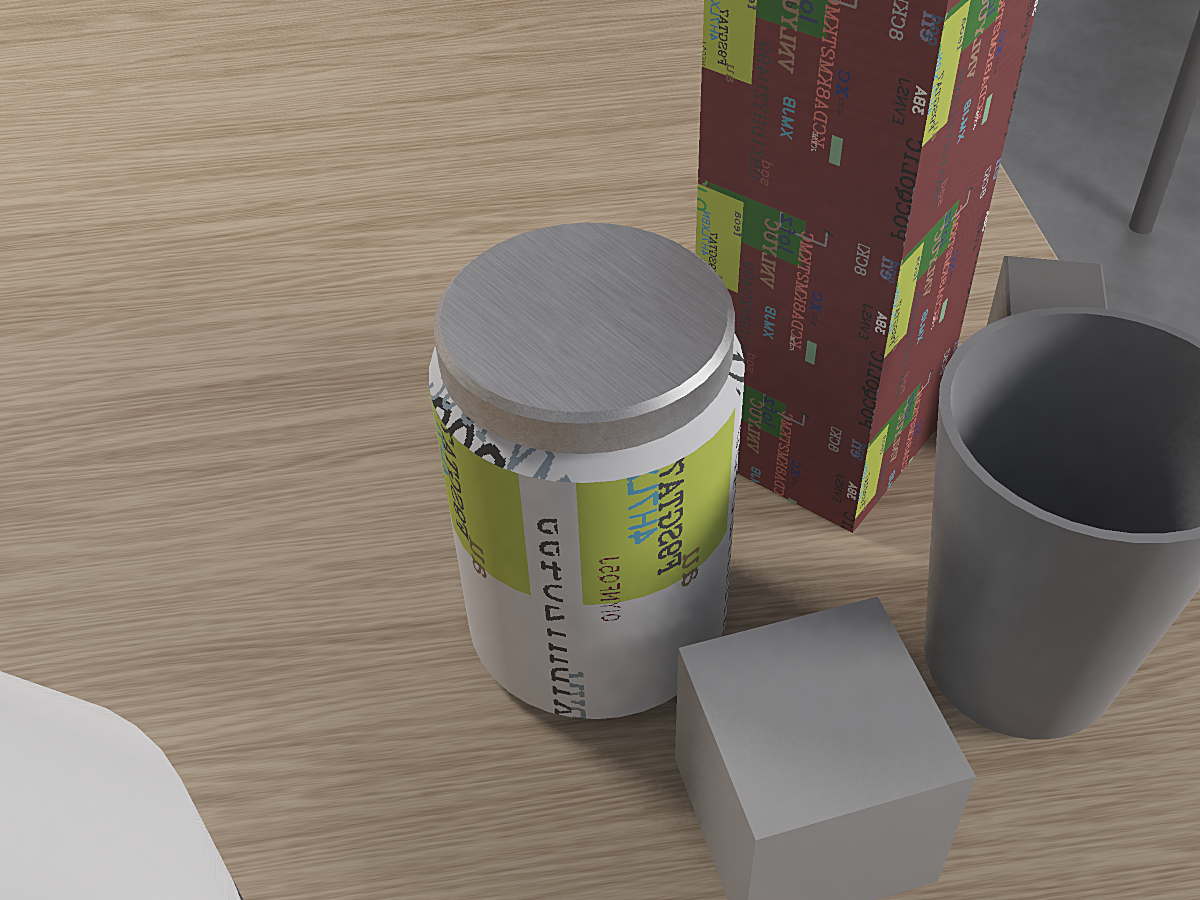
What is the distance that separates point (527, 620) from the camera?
1.264ft

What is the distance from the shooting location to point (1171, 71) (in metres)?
1.851

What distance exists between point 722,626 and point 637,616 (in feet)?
0.191

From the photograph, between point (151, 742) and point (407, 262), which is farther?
point (407, 262)

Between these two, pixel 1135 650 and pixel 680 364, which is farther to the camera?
pixel 1135 650

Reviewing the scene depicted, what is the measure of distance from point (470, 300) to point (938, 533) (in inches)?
5.92

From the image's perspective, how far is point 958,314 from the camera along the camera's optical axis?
0.459m

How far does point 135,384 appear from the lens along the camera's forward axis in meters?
0.536

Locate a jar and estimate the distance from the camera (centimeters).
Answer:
(589,460), 33.4 centimeters

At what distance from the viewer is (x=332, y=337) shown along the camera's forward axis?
0.553 m

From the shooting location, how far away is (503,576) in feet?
1.232

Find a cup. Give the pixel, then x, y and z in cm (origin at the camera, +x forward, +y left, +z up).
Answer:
(1080, 456), at (41.1, -15.0, -0.2)

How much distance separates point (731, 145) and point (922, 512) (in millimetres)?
161

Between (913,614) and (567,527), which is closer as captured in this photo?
(567,527)

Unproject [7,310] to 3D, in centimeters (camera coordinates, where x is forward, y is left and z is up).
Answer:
(57.0, 25.7, 6.0)

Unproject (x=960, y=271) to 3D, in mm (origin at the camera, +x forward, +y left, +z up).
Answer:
(437, -120, 59)

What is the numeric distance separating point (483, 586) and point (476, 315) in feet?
0.283

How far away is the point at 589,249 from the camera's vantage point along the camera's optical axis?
1.205ft

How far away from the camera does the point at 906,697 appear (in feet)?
1.166
